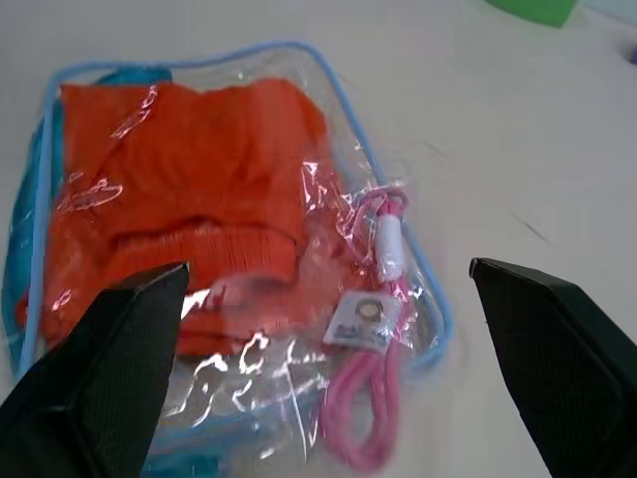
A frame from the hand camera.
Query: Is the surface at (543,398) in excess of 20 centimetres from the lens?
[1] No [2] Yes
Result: [1]
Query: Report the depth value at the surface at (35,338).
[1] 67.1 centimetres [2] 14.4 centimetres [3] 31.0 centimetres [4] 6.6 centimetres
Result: [2]
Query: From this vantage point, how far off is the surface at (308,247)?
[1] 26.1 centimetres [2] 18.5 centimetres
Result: [2]
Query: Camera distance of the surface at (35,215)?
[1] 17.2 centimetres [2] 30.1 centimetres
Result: [1]
